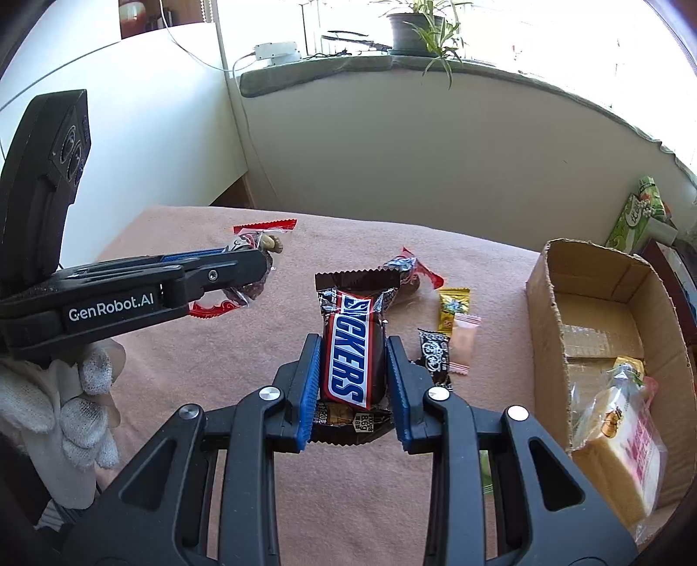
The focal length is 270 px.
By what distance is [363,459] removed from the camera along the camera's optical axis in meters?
0.145

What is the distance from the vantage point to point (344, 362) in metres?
0.102

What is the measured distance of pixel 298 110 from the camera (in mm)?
586

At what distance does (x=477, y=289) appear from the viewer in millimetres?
231

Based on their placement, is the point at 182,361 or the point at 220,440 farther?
the point at 182,361

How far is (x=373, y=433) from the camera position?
95 millimetres

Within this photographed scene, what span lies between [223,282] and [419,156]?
0.606m

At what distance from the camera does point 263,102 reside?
58.6cm

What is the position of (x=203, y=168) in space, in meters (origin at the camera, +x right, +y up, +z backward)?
(-0.390, 0.285, -0.597)

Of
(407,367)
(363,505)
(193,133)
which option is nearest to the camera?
(407,367)

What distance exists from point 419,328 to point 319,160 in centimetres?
60.6

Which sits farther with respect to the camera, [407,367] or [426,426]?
[407,367]

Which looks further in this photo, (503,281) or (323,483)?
(503,281)

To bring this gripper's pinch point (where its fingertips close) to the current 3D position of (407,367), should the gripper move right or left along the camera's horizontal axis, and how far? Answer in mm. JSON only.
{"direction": "right", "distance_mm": 20}

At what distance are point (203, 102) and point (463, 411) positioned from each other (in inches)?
30.79

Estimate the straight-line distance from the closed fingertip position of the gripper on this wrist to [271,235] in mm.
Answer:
88

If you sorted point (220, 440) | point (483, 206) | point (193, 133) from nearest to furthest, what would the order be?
point (220, 440), point (193, 133), point (483, 206)

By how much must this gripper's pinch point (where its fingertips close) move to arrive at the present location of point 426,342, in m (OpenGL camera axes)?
(0.054, -0.012, -0.056)

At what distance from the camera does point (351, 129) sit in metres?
0.594

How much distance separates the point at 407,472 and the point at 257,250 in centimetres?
16.6

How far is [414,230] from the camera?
29.3cm

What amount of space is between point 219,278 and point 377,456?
5.66 inches

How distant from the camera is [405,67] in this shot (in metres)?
0.446

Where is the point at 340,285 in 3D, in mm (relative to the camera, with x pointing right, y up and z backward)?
(-5, -5, -131)

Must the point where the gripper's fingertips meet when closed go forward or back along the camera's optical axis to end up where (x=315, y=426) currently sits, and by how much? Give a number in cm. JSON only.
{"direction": "back", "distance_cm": 3.5}

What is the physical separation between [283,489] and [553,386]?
0.610 feet

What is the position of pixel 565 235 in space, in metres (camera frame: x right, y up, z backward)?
(0.633, 0.118, -0.599)
